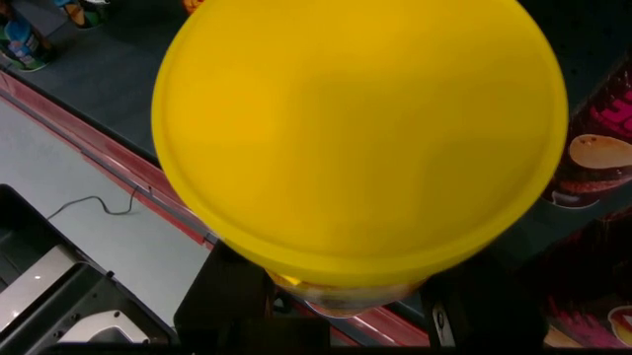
checking depth order, point (595, 125) or point (64, 93) nearer the camera? Tell me briefly.
=> Point (595, 125) is closer.
Give the 3D distance separating point (76, 331) and point (101, 75). Tell me briefly.
=> roughly 37.2 cm
Give the depth of point (101, 75) relative to the camera. Tell me briefly.
=> Roughly 50.9 cm.
i need the depth for point (25, 29)
Tell me briefly.
=> I'd estimate 50.0 cm.
Is point (76, 331) further away from the camera than point (602, 143)? Yes or no?
=> Yes
